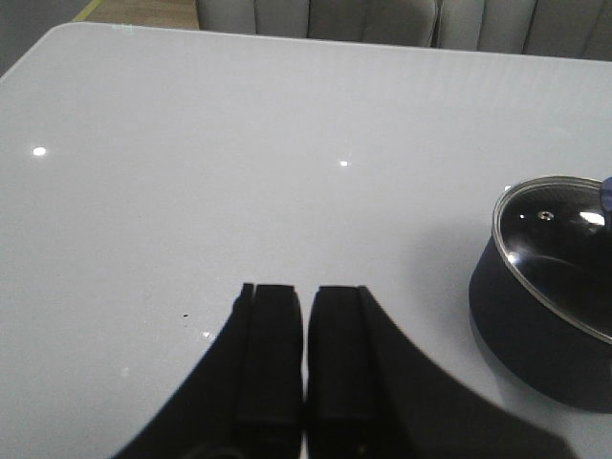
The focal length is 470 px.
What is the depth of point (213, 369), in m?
0.09
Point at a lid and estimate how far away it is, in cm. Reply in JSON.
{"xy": [534, 212], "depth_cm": 39.4}
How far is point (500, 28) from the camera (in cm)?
105.4
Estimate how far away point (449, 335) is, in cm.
38.9
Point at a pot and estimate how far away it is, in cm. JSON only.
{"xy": [528, 329], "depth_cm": 33.1}
